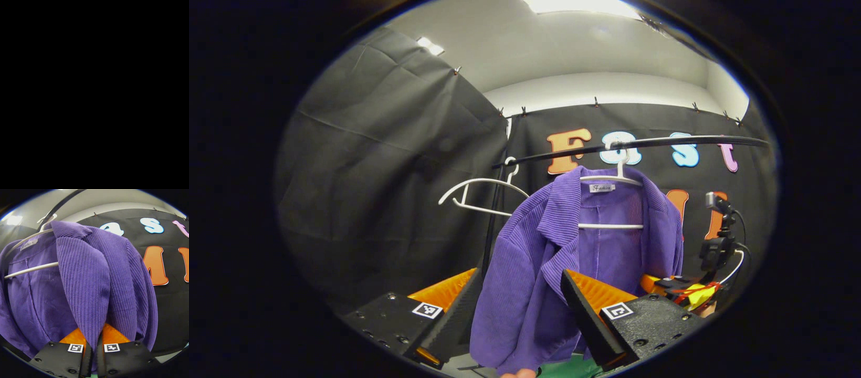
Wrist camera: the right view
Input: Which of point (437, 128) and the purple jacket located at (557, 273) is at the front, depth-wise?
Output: The purple jacket located at (557, 273).
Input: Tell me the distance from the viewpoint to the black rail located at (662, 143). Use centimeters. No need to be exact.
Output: About 22 centimeters.
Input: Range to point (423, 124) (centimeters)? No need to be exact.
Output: About 54 centimeters.
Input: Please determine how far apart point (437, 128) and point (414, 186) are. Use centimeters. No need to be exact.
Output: About 30 centimeters.
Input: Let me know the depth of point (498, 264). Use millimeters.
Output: About 224 millimeters.
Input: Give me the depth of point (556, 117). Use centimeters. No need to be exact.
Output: About 100 centimeters.
